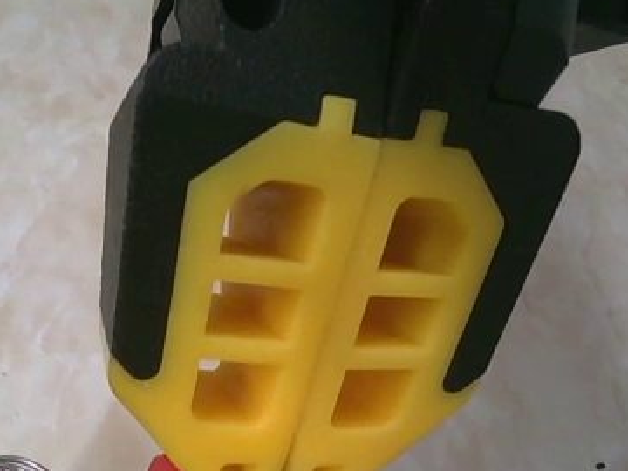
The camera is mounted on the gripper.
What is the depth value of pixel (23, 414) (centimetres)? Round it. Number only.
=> 24
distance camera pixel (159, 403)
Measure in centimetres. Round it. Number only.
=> 8
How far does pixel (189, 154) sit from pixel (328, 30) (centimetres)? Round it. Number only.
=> 2
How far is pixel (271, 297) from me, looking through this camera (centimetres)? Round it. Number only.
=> 9
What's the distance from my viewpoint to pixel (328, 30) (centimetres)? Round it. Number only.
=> 7
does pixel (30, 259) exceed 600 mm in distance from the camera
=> No
